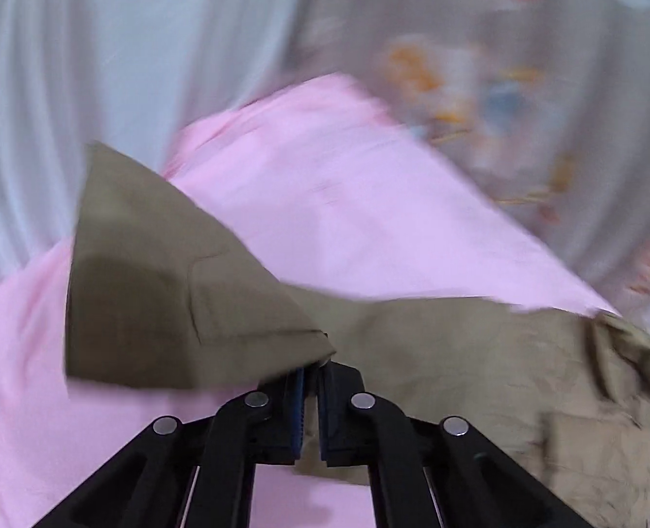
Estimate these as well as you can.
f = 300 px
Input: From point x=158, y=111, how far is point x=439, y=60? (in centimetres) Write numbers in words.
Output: thirty-eight centimetres
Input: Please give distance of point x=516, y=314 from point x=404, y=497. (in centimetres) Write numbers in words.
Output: thirty centimetres
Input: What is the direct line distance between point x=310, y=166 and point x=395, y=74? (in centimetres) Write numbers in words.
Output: twenty-five centimetres
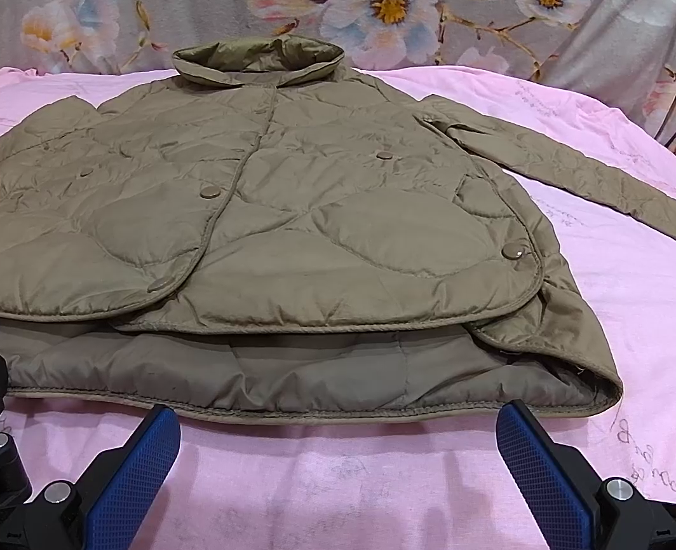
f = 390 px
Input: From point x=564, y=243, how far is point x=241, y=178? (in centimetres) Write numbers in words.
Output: twenty-five centimetres
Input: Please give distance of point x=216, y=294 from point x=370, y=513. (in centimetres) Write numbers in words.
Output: ten centimetres
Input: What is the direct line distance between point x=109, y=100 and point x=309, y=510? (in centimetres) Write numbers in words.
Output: sixty-two centimetres
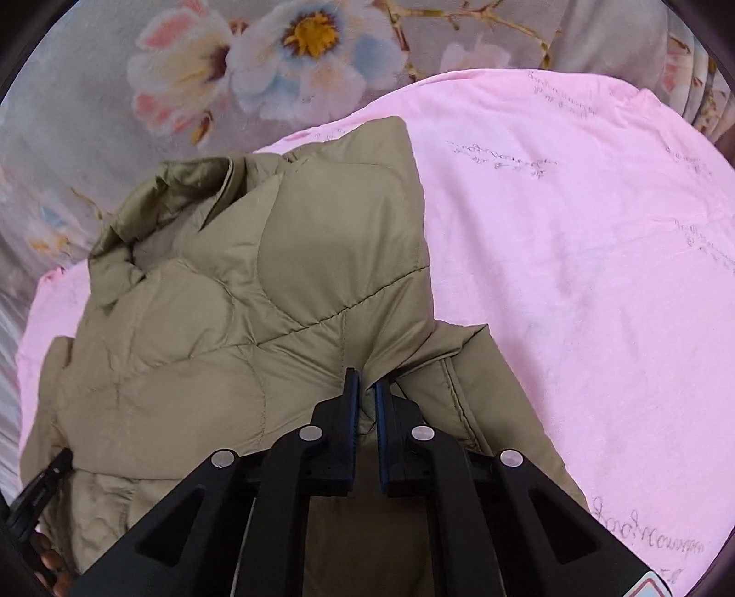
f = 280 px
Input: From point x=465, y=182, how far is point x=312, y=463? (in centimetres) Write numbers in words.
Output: twenty centimetres
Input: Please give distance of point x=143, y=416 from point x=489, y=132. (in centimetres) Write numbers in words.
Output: thirty-six centimetres
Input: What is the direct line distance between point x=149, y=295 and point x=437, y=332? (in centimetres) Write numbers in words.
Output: nineteen centimetres
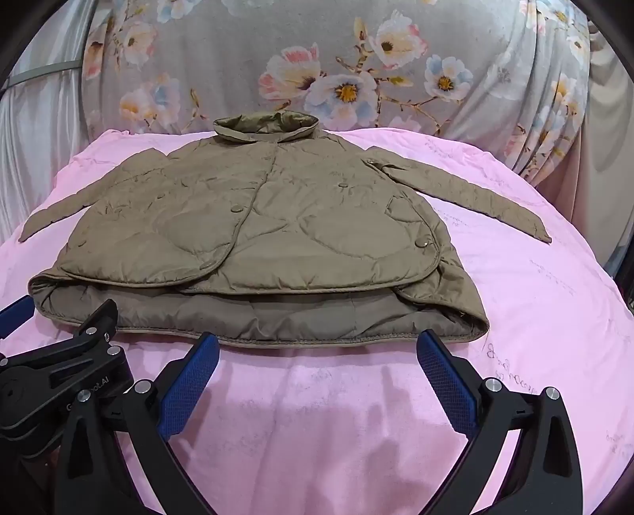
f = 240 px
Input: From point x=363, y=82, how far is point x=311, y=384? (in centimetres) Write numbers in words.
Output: seventy-four centimetres
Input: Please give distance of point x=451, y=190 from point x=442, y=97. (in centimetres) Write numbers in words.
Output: forty-three centimetres
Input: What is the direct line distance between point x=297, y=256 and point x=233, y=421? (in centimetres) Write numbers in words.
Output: twelve centimetres
